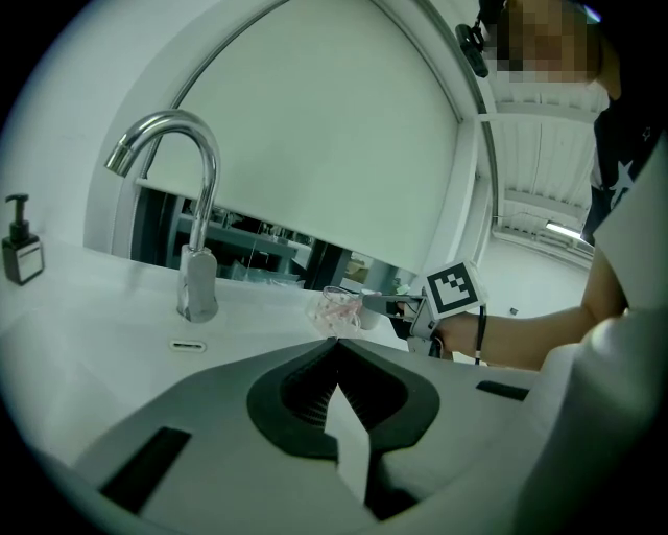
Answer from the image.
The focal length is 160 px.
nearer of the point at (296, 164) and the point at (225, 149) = The point at (225, 149).
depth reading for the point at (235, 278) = 56.0 cm.
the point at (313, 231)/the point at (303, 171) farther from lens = The point at (313, 231).
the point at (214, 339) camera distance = 19.4 cm.
